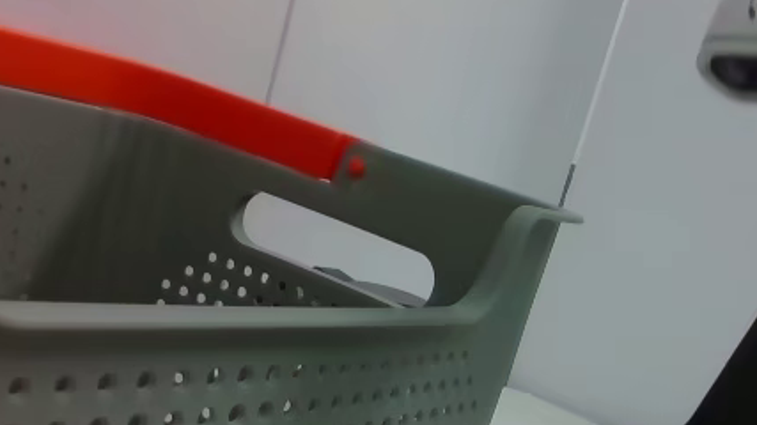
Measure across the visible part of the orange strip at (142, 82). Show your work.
Actual span ≈ 2.2 cm
Edges: (134, 112), (147, 66)
Span in pixels = √((147 − 134)² + (112 − 66)²) = 48 px
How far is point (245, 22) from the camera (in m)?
0.579
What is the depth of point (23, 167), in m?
0.479
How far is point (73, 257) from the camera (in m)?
0.511
